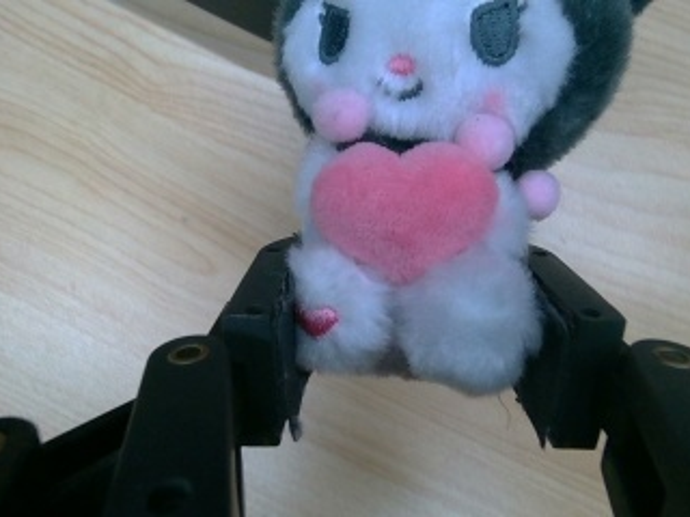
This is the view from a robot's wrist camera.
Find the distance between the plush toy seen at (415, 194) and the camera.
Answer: About 2.7 inches from the camera.
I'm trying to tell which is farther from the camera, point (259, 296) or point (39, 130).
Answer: Point (39, 130), by depth.
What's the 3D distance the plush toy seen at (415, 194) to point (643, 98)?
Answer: Around 7.2 inches, point to point.
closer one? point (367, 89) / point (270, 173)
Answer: I'd say point (367, 89).
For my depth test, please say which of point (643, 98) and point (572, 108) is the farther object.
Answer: The farther one is point (643, 98).
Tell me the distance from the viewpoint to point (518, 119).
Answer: Maybe 2.8 inches.
